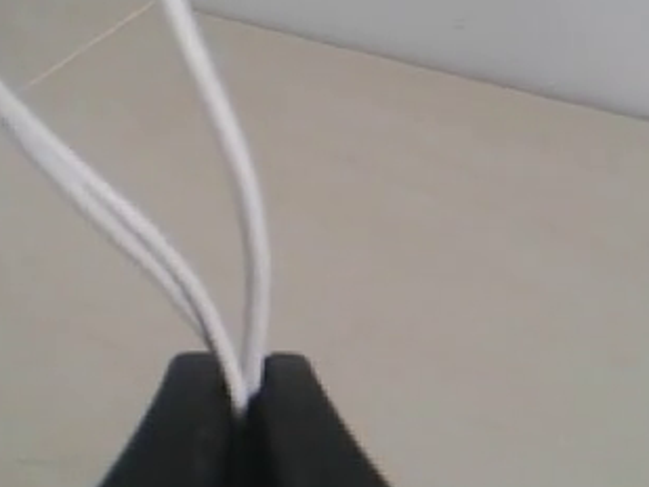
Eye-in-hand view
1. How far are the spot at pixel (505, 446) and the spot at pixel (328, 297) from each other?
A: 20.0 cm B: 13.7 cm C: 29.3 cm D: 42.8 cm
B
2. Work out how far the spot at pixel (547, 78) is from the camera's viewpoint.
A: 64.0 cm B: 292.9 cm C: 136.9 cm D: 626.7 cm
A
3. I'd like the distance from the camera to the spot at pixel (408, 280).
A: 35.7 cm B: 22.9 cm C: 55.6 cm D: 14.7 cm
C
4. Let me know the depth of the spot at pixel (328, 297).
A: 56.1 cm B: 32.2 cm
A
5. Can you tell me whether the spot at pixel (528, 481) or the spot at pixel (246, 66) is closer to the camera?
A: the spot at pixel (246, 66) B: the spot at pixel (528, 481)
B
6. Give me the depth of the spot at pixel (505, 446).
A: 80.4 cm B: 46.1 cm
B
